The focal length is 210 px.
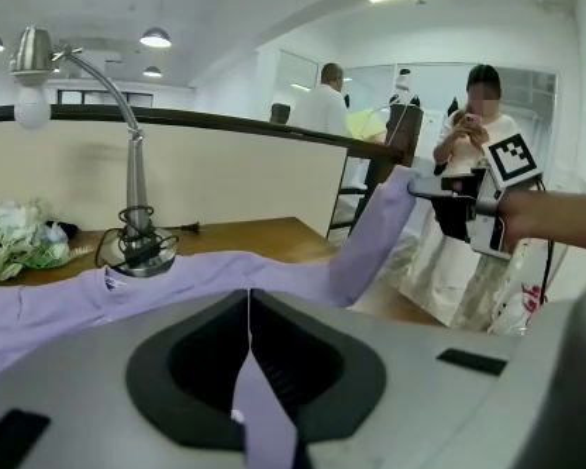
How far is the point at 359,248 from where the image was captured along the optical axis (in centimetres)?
35.5

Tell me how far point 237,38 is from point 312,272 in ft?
11.110

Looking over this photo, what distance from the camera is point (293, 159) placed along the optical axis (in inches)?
23.90

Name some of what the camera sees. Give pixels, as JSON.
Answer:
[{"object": "fabric", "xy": [261, 421]}]

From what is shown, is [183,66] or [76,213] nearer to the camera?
[76,213]

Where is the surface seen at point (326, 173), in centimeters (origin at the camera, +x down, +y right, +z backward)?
(-20.3, 11.8, -71.8)

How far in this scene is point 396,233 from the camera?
334 mm

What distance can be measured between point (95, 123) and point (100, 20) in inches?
183.81

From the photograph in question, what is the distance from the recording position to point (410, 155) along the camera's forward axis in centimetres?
116.7

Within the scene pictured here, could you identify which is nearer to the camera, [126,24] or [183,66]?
[126,24]

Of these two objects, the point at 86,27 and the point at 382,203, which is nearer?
the point at 382,203

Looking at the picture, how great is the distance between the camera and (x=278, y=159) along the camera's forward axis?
57.4cm

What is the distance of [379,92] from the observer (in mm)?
2916

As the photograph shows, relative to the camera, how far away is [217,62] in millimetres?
2873

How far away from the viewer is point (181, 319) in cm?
7.5

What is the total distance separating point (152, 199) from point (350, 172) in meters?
0.895

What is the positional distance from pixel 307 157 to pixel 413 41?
3.374m

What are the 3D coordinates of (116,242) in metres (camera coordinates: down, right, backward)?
(0.032, -0.329, -0.321)
